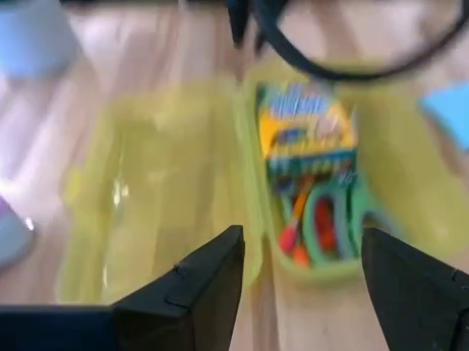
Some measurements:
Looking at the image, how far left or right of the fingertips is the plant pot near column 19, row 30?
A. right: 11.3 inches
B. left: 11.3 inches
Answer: B. left: 11.3 inches
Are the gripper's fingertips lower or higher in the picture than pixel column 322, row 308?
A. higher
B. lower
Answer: A. higher
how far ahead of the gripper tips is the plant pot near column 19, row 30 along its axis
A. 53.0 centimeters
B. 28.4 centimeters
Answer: B. 28.4 centimeters
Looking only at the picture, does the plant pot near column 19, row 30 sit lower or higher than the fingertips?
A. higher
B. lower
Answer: A. higher
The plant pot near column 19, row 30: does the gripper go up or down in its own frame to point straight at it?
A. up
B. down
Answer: A. up
